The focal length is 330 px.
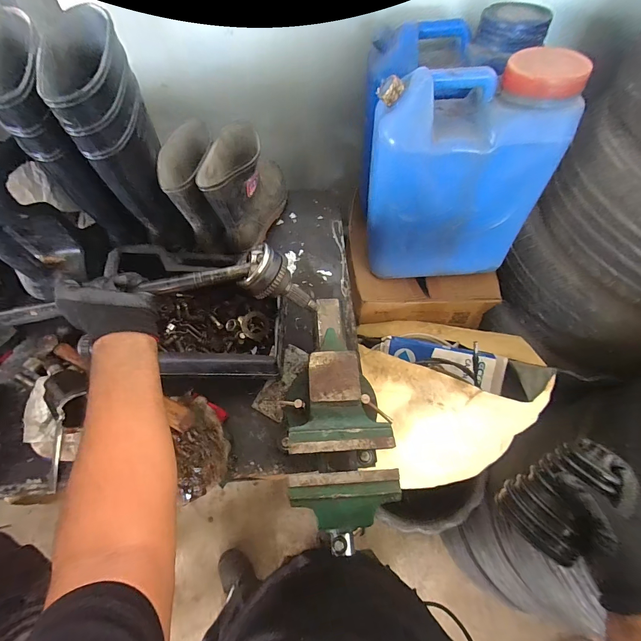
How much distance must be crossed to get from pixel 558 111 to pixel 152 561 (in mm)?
810

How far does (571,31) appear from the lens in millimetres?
844

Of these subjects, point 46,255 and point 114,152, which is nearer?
point 114,152

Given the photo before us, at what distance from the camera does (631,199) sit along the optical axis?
25.25 inches

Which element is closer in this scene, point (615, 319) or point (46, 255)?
point (46, 255)

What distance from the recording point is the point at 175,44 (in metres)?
0.793

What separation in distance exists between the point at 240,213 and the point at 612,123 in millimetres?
767

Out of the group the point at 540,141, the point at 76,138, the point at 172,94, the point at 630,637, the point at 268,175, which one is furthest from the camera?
the point at 172,94

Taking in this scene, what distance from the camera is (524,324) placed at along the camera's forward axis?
0.923 metres

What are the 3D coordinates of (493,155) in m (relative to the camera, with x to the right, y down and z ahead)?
(0.305, -0.290, 0.580)

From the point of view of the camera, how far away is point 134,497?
0.305 meters

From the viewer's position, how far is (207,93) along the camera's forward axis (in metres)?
0.868

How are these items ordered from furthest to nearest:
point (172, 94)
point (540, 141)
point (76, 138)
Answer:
point (172, 94), point (540, 141), point (76, 138)

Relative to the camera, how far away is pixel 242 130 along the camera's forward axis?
57.7 centimetres

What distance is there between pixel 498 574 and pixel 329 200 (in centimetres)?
129.2

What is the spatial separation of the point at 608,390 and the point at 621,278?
0.282 meters

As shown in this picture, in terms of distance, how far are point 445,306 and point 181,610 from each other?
1.382 meters

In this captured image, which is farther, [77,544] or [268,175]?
[268,175]

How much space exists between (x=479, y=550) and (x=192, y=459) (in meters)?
1.085

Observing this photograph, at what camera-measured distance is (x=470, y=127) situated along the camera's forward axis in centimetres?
59.3

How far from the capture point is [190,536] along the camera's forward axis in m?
1.265

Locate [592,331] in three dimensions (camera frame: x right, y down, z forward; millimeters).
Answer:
(656, 26, 795)

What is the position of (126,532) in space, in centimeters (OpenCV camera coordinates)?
(-16.9, 18.5, 28.8)
